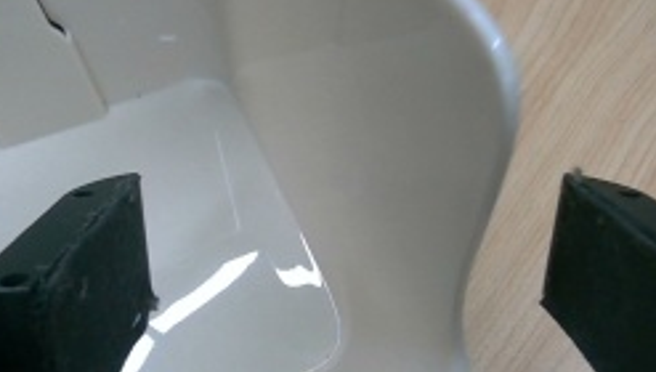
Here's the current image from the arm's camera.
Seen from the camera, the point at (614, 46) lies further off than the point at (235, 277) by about 0.053m.
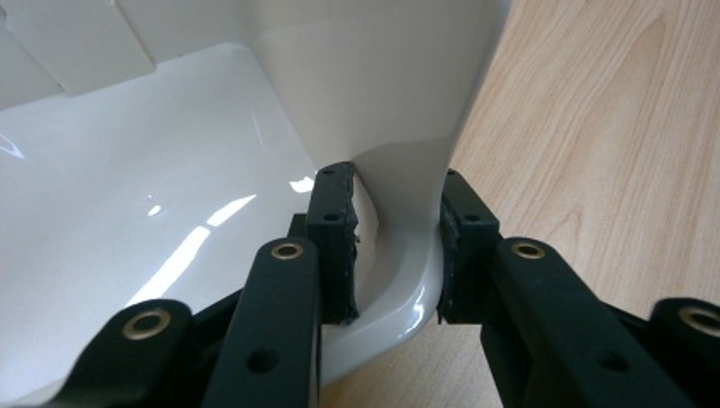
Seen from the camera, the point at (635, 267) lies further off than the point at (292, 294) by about 0.073m.
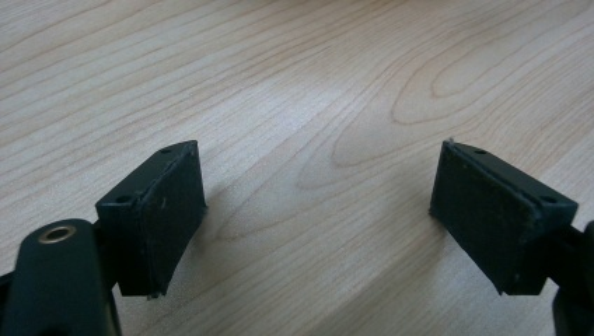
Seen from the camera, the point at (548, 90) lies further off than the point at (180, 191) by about 0.048m.
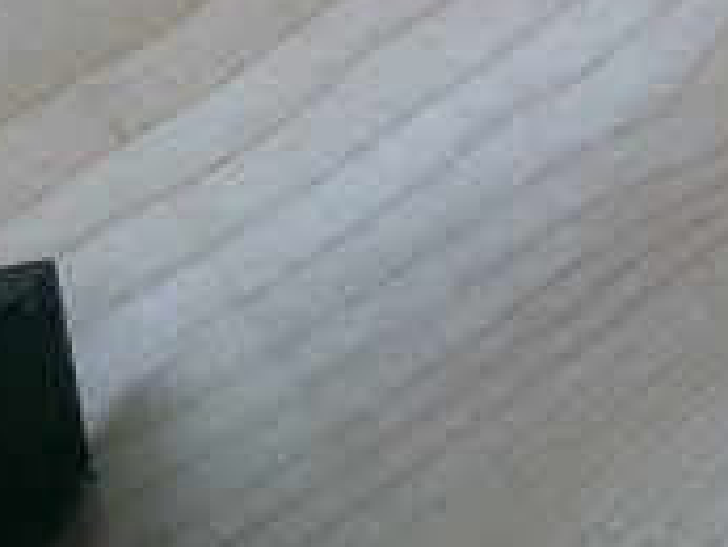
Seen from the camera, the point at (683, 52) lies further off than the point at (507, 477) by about 0.021m.
